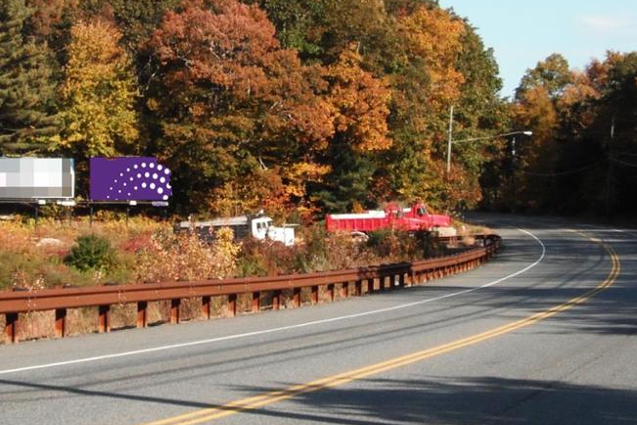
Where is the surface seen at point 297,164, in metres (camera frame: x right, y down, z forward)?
(-1.26, -2.97, 65.21)

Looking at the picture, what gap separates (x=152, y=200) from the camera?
63160mm

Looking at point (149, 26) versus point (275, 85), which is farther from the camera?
point (149, 26)

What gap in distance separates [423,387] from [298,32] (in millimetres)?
56618

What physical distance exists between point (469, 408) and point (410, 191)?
215ft

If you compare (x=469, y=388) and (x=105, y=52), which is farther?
(x=105, y=52)

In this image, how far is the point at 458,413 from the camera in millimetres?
10819

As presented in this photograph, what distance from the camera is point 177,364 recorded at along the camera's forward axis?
1429 centimetres

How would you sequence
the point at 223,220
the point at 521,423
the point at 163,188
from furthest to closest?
the point at 163,188
the point at 223,220
the point at 521,423

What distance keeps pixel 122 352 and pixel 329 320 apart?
729 cm

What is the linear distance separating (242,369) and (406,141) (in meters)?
59.0

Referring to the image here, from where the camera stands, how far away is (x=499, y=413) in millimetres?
10921

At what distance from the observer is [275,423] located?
393 inches

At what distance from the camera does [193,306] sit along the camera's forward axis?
2397cm

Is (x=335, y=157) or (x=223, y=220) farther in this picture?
(x=335, y=157)

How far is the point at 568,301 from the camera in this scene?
29068 mm

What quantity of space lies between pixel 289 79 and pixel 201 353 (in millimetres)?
46504

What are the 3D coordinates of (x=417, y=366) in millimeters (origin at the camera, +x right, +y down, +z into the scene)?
(1330, 2077, 14429)

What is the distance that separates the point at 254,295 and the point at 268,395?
1430 cm

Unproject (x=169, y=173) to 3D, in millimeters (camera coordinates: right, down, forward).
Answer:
(-9012, -2342, 64200)

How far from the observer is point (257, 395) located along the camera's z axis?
11.6 meters

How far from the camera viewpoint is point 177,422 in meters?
9.90

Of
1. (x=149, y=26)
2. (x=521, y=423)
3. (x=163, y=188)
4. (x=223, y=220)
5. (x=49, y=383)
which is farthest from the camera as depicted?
(x=149, y=26)
